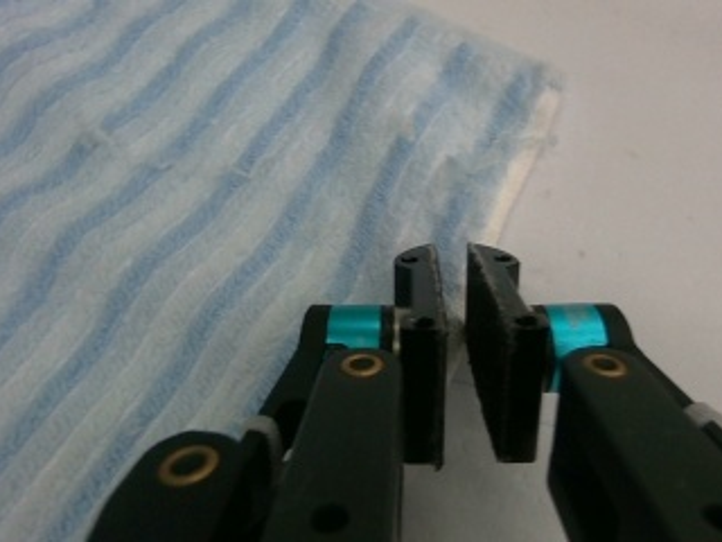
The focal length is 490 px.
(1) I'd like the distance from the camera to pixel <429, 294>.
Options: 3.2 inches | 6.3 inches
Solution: 3.2 inches
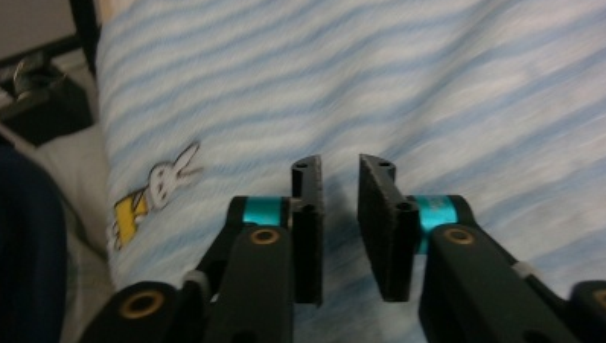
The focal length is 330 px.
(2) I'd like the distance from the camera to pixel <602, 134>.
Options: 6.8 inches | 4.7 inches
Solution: 4.7 inches
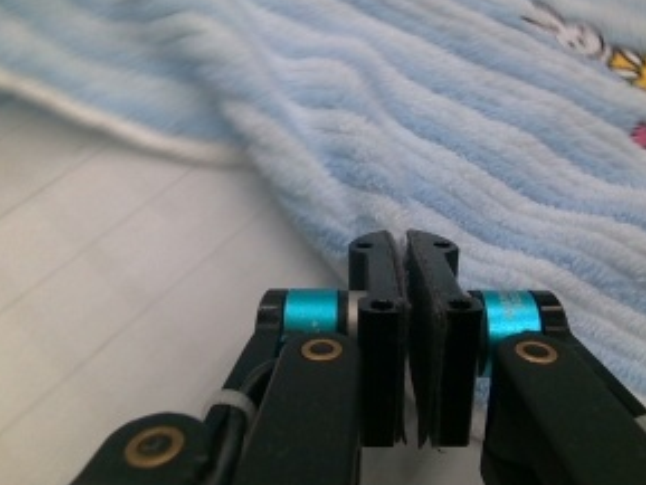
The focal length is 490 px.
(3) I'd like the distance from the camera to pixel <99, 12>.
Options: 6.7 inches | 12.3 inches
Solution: 6.7 inches
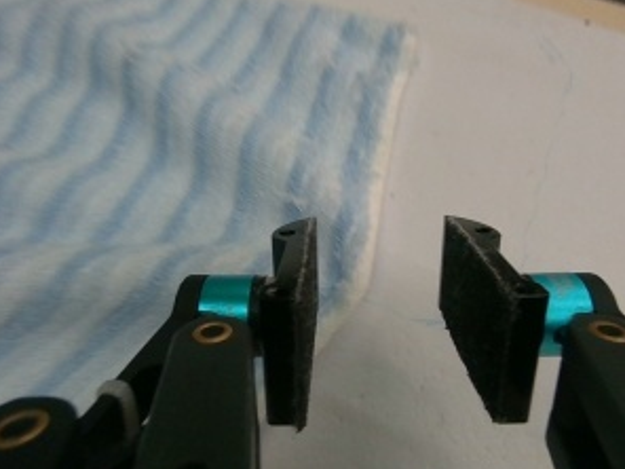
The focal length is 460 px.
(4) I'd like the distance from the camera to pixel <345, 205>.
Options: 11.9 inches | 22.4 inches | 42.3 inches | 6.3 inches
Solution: 6.3 inches
